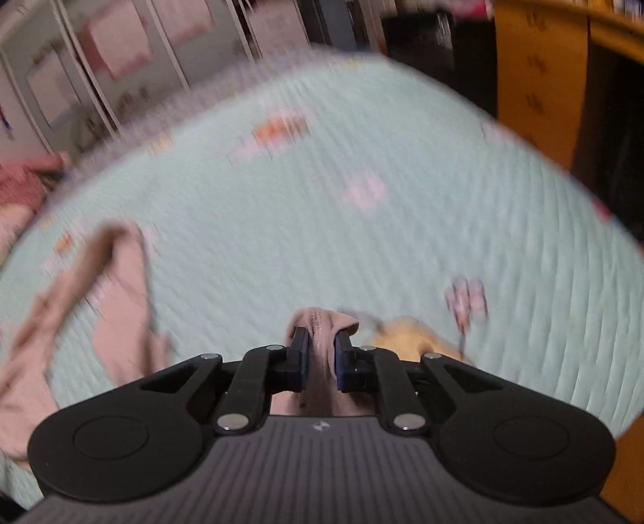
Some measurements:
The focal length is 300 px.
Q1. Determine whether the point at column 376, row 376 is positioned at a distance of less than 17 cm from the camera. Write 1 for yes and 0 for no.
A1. 1

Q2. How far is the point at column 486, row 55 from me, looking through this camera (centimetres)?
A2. Looks like 77 cm.

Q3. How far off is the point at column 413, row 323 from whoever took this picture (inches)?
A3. Its depth is about 8 in.

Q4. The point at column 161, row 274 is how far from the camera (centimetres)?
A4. Somewhere near 31 cm.

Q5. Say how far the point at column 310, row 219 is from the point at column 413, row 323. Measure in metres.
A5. Roughly 0.15 m in a straight line.

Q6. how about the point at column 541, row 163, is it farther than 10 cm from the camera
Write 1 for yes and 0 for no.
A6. 1

